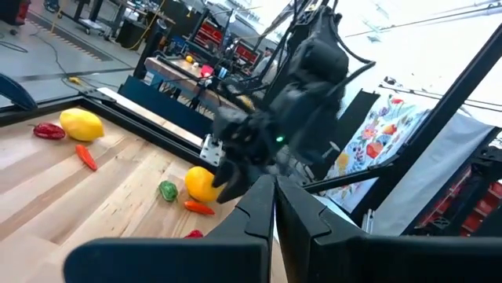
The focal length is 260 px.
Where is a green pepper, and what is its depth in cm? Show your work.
Location: (168, 189)
Endpoints: (160, 182), (175, 197)
Span in the image = √((175 − 160)² + (197 − 182)²) = 21 px
Actual span ≈ 3.7 cm
Distance = focal length × actual span ÷ span in the image = 260 × 3.7 ÷ 21 = 45.8 cm
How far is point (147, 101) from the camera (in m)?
1.528
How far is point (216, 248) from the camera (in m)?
0.034
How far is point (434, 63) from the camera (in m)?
3.539
